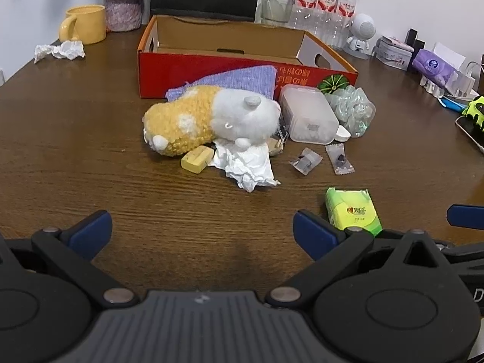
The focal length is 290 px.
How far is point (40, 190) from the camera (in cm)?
24.8
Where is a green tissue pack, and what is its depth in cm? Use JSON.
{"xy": [353, 211], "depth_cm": 23.5}
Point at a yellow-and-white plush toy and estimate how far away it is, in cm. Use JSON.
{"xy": [204, 123], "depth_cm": 28.5}
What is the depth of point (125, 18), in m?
0.654
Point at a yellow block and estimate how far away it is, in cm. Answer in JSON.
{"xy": [196, 158], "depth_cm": 28.9}
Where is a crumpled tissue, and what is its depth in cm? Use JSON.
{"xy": [248, 163], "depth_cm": 27.1}
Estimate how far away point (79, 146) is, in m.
0.306
